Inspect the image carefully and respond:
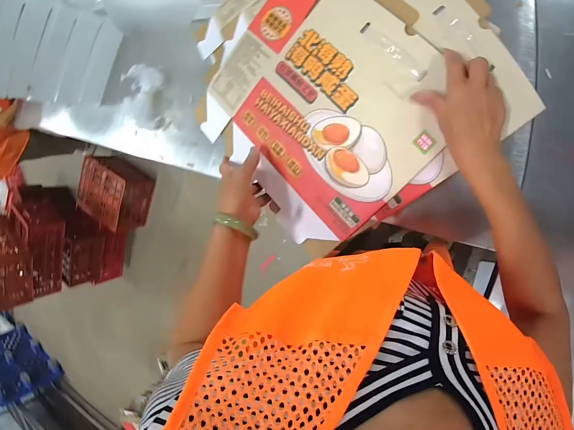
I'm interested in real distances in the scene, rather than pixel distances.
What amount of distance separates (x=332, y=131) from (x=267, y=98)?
124mm

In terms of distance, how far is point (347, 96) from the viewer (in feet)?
1.384

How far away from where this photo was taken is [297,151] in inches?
19.00

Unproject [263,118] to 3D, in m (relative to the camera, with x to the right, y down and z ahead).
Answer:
(-0.038, -0.157, 0.498)

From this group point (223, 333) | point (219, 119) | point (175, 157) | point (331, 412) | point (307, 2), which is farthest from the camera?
point (175, 157)

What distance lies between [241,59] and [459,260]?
1.057 meters

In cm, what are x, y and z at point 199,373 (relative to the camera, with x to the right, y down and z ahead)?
(-5.8, 10.6, 18.6)

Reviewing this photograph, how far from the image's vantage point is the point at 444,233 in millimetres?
519

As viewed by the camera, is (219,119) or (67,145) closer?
(219,119)

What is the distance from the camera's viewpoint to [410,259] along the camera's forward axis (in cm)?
29.6

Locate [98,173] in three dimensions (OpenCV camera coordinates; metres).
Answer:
(-1.083, -0.214, 1.572)

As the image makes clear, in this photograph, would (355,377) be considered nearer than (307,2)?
Yes

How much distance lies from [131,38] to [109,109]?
21.9 centimetres

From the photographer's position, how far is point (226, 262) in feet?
1.421

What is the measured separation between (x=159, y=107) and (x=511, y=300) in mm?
801

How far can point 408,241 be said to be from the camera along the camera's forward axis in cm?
108.1

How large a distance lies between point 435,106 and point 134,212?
5.588ft

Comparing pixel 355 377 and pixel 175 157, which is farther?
pixel 175 157

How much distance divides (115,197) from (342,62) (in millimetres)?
1511

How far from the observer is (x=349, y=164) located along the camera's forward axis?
1.471 ft

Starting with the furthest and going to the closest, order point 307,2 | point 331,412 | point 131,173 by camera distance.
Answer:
point 131,173 > point 307,2 > point 331,412

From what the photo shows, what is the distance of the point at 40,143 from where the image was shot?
60.38 inches

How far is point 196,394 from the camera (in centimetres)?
17.5
